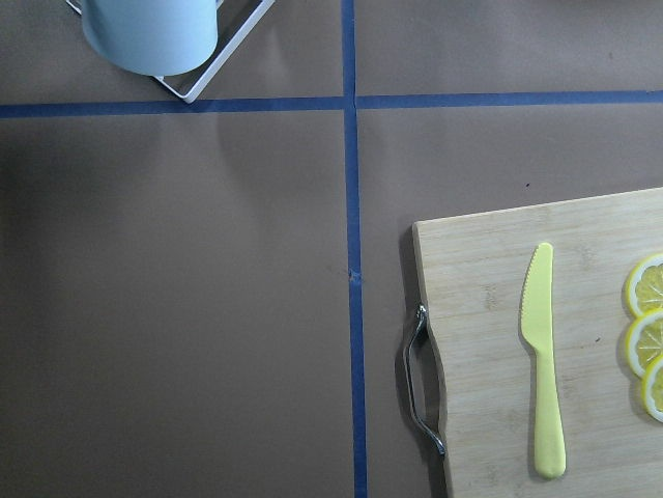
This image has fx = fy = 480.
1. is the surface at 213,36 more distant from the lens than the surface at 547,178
nope
